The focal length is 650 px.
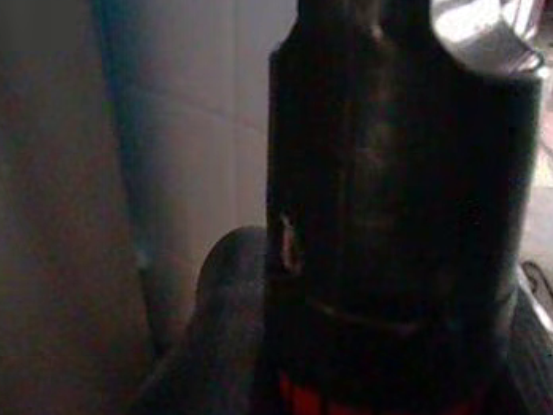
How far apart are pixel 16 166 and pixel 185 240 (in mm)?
290

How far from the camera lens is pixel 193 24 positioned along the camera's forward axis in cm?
63.2

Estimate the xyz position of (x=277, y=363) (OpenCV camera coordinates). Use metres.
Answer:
(0.000, 0.016, 0.064)

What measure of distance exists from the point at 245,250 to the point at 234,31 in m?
0.54

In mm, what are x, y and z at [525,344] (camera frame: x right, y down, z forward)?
(25, 14, 64)

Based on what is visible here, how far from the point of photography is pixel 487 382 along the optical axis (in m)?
0.06

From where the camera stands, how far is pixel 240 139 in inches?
26.36

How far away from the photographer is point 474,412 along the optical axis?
0.06m

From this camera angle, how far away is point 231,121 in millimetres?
666

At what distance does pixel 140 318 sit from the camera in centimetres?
78.7

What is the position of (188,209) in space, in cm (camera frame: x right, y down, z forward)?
(-10.5, 0.2, 78.3)

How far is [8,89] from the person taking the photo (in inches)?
20.95

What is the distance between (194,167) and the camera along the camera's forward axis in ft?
2.42

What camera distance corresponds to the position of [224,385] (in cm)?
6.1

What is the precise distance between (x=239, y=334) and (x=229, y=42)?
0.57m
